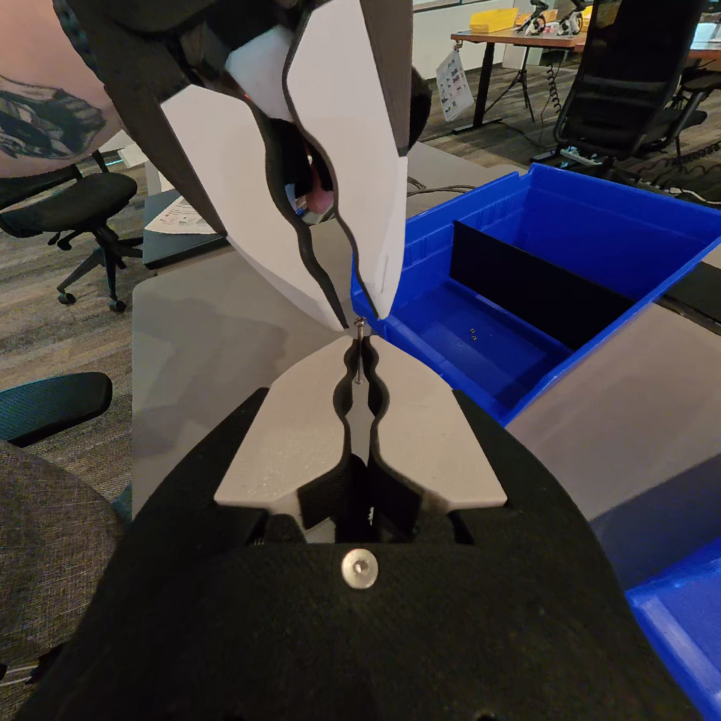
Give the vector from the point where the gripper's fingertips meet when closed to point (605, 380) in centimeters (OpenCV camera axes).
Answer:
(23.8, 2.7, 14.8)

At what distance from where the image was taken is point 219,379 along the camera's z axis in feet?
1.104

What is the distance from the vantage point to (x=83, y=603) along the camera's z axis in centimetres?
21.1

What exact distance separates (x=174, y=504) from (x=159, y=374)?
34.8cm

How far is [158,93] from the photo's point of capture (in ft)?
0.306

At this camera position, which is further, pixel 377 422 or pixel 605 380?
pixel 605 380

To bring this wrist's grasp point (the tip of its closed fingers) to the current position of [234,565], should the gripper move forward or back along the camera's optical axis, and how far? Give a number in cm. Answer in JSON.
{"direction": "back", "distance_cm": 9.5}

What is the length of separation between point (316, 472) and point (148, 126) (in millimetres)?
119

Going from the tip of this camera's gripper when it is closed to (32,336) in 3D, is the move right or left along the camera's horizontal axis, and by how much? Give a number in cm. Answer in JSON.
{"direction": "left", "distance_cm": 172.0}

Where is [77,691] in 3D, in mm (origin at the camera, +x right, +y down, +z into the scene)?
(-37, 43, 39)

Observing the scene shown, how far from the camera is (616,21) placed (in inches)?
51.91

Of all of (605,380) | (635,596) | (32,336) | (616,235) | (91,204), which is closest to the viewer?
(635,596)

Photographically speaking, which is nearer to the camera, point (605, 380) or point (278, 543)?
point (278, 543)

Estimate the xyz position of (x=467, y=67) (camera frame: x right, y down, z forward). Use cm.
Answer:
(165.9, -455.1, 469.7)

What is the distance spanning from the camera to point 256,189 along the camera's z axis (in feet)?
0.335

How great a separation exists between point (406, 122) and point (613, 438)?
29.5 centimetres

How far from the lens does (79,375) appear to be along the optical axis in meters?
0.375

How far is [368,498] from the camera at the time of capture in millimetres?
244

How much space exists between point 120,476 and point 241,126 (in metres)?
1.326

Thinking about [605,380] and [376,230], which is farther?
[605,380]

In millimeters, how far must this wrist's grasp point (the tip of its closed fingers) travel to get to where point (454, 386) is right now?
134

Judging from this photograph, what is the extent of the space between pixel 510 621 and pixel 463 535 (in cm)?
1.6

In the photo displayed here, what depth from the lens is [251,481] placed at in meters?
0.068

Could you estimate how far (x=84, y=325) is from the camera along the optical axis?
1603 mm

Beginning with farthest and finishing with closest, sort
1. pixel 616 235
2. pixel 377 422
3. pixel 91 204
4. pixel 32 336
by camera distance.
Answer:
pixel 32 336 > pixel 91 204 > pixel 616 235 > pixel 377 422

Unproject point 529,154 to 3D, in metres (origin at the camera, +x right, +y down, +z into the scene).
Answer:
(1.406, -1.718, 2.519)

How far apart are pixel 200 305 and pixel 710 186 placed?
2.977 meters
